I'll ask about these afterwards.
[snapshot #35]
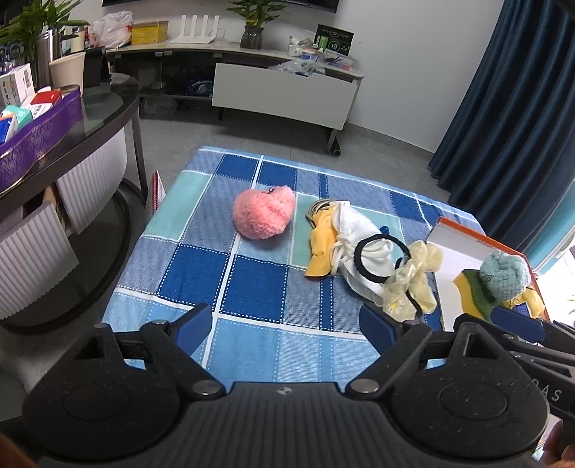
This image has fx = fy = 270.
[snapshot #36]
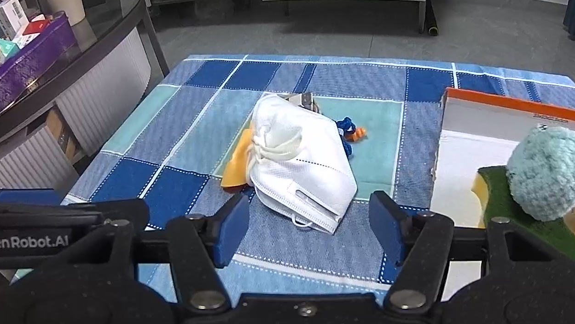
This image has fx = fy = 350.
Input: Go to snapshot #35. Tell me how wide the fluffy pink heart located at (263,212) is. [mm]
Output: ~68mm
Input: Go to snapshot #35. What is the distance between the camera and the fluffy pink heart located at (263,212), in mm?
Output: ~266mm
